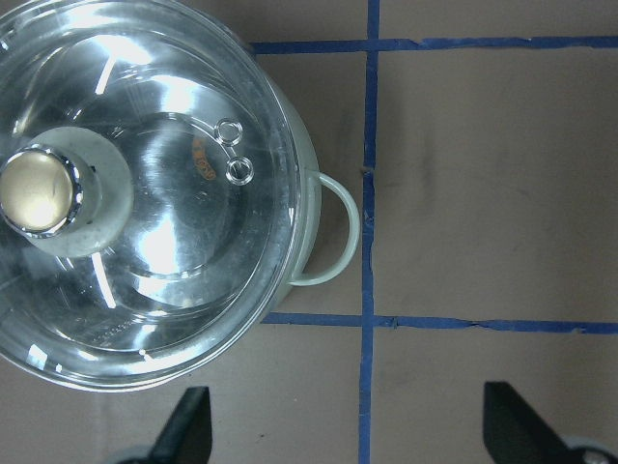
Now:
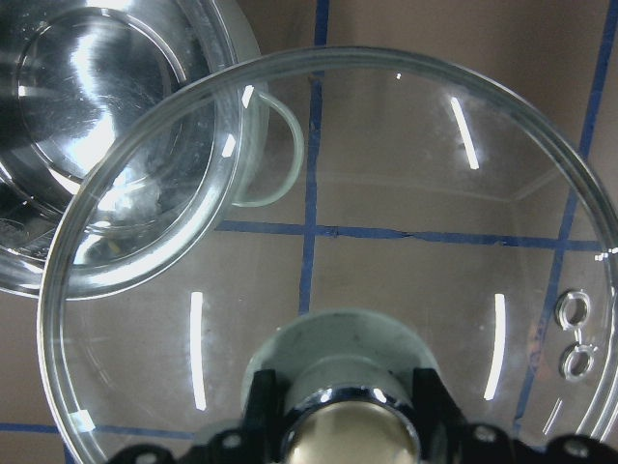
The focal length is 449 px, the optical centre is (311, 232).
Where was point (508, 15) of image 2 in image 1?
[555, 101]
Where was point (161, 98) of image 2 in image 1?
[219, 188]
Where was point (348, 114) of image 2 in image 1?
[401, 200]
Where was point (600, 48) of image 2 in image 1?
out of view
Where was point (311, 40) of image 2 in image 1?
[362, 134]
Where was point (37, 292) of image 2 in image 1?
[88, 381]
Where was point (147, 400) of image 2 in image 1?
out of view
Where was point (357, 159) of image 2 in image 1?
[413, 245]
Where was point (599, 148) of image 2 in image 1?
out of view
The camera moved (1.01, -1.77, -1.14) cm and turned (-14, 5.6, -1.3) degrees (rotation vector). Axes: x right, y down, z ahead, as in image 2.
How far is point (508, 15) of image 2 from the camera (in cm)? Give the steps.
In image 1: (555, 101)
Lens distortion: small
Corrected for the turn = (555, 101) rotated by (14, -5.6, 1.3) degrees = (527, -14)
Parallax in y = -14 - 15 = -29 px
Pixels from centre = -14 - 232 = -246 px
Depth = (focal length × move down - pixels from centre × move ahead) / parallax = (449 × (-1.77) - (-246) × (-1.14)) / (-29) = (-794.73 - 280.44) / (-29) = -1075.17 / (-29) = 37.1 cm
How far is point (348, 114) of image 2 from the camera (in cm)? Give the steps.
In image 1: (401, 200)
Lens distortion: small
Corrected for the turn = (401, 200) rotated by (14, -5.6, 1.3) degrees = (361, 88)
Parallax in y = 88 - 114 = -26 px
Pixels from centre = 88 - 232 = -144 px
Depth = (focal length × move down - pixels from centre × move ahead) / parallax = (449 × (-1.77) - (-144) × (-1.14)) / (-26) = (-794.73 - 164.16) / (-26) = -958.89 / (-26) = 36.9 cm
